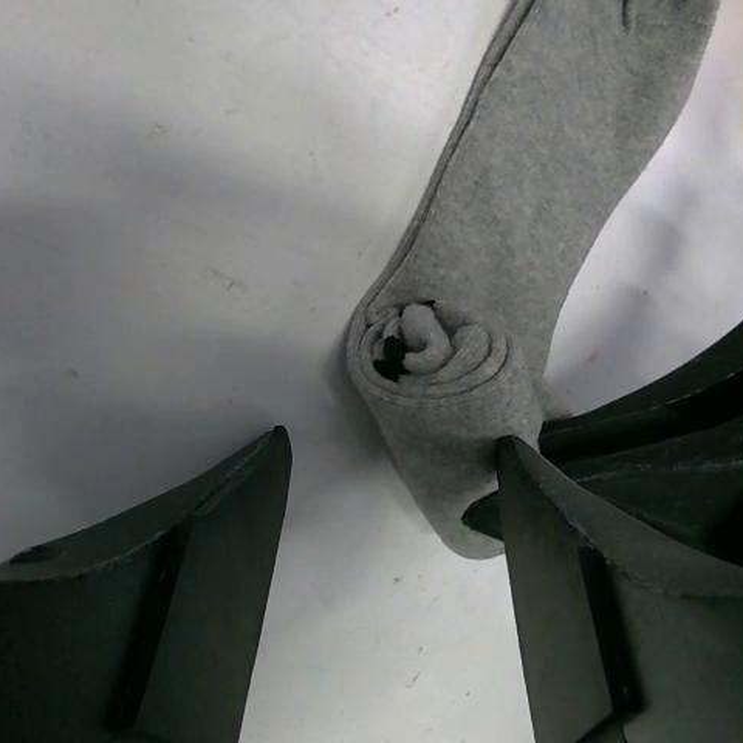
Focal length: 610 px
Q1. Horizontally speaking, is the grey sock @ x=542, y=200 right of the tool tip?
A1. yes

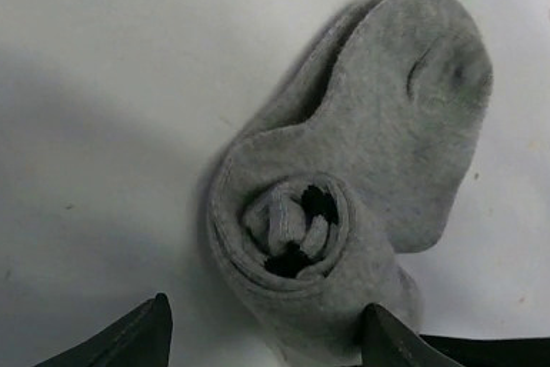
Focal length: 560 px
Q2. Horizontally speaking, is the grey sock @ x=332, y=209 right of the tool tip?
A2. yes

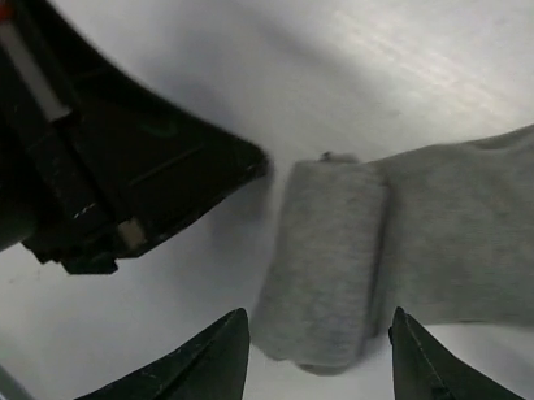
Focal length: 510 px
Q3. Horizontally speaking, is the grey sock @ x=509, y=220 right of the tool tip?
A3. yes

